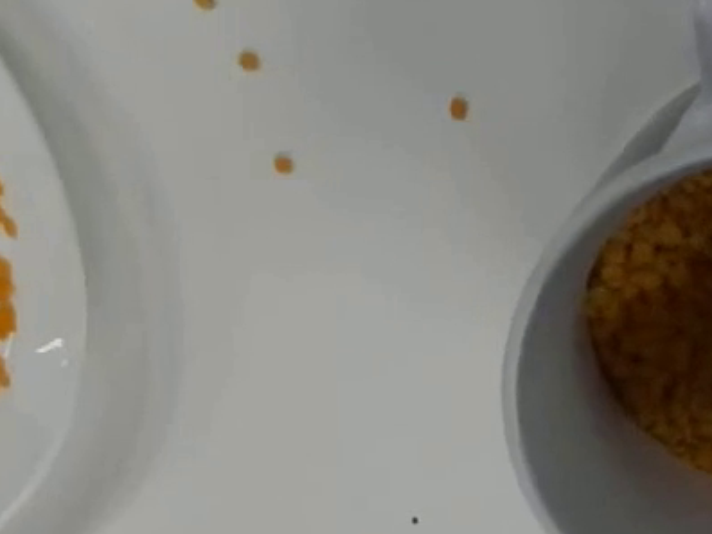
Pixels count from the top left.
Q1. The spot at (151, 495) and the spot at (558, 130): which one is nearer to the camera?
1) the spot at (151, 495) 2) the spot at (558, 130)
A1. 2

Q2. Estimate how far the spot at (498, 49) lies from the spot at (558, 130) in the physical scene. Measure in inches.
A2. 0.8 in

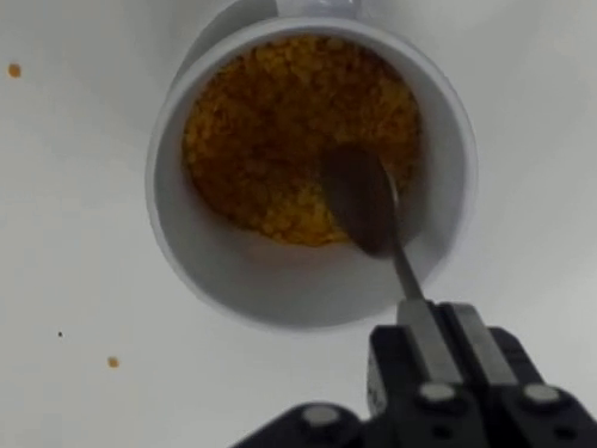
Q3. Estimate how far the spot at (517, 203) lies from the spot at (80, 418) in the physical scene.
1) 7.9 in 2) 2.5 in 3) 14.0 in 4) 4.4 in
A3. 1

